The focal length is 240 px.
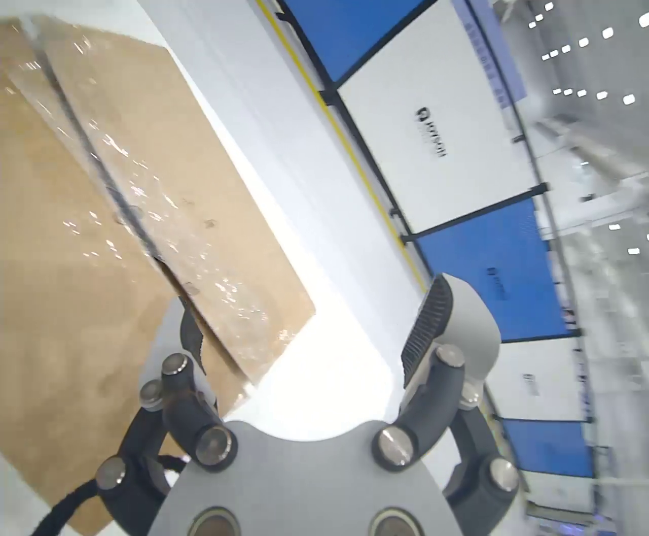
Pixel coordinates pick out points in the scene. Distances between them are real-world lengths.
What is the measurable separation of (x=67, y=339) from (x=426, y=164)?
92.74 inches

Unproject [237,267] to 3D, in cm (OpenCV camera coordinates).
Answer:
(-7.2, -0.3, 21.9)

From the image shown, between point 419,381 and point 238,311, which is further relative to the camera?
point 238,311

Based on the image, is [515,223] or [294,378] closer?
[294,378]

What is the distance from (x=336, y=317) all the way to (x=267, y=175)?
1084mm

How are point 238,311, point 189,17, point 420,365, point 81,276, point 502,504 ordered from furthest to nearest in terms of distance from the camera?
1. point 189,17
2. point 238,311
3. point 81,276
4. point 420,365
5. point 502,504

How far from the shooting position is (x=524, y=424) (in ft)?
9.432

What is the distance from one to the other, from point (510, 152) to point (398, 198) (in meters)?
0.924

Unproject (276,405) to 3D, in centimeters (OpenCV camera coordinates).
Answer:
(-6.6, 21.6, 39.3)

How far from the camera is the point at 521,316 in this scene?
2.260 meters

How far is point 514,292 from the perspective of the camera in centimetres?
218.2

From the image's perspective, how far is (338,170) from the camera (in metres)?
1.889

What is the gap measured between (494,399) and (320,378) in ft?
11.997

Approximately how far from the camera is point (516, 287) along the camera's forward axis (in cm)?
214.4

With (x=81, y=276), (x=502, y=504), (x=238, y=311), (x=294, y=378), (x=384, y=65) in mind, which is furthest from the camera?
(x=384, y=65)

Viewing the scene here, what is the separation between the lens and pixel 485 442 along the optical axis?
0.069m

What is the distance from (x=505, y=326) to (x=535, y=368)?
0.598 metres

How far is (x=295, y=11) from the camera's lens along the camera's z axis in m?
1.840

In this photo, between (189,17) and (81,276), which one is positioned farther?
(189,17)

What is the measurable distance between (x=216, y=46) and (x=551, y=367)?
3.878m

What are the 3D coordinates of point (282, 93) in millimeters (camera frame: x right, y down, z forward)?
(-242, -1233, 1621)

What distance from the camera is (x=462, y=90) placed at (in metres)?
1.616

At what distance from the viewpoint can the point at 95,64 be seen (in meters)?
0.170
